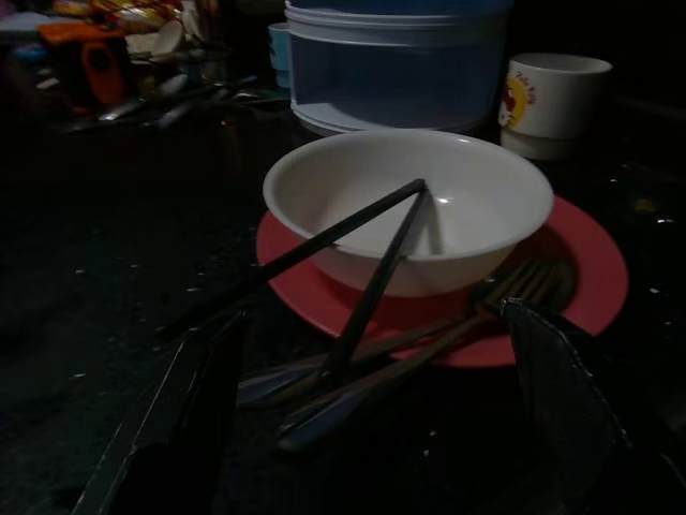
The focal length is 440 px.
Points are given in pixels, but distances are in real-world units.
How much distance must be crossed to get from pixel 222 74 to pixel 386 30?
0.351 meters

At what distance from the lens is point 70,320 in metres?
0.218

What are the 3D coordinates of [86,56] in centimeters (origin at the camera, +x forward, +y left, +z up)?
(50.6, 29.7, 22.1)

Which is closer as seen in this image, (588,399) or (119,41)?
(588,399)

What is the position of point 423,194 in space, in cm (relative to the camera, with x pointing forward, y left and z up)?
(28.1, -5.3, 3.4)

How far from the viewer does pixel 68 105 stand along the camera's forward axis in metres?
0.562

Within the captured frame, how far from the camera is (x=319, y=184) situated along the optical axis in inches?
11.17

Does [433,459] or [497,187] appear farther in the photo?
[497,187]

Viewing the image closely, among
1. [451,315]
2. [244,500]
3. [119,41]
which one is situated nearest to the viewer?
[244,500]

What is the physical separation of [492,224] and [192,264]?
18.0cm

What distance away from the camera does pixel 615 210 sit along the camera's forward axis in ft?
1.062

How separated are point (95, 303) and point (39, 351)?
1.42 inches

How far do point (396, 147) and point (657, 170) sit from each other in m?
0.252

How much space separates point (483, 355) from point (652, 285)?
0.436ft

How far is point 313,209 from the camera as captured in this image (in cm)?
27.5

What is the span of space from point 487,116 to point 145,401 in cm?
46.9

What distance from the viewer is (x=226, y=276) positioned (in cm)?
25.0

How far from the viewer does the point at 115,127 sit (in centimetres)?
49.1

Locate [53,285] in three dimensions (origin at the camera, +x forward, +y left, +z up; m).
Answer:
(0.241, 0.161, -0.022)

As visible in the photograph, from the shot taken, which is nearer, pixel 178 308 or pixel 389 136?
pixel 178 308

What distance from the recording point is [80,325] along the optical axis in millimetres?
215

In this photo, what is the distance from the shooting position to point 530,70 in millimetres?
374

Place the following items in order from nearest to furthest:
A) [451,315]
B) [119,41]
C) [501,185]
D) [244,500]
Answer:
[244,500], [451,315], [501,185], [119,41]
